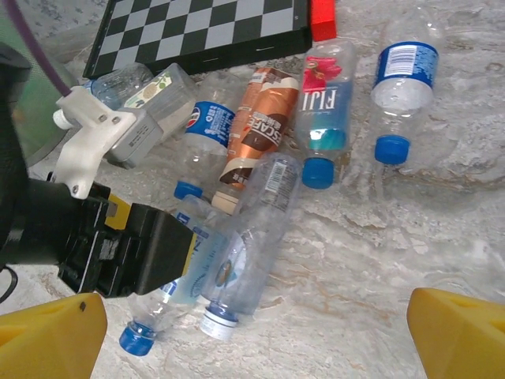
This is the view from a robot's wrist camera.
Tell me the end-effector-frame translation to the blue-capped bottle seen at <413, 37>.
(A) left by 154 mm, up by 79 mm, forward by 259 mm (B) left by 154 mm, down by 79 mm, forward by 259 mm (C) right by 154 mm, up by 79 mm, forward by 259 mm (D) right by 154 mm, down by 79 mm, forward by 259 mm
C

How far must the fingertips go to be at the blue-labelled bottle seen at <323, 110>?
(A) 427 mm (B) 246 mm
B

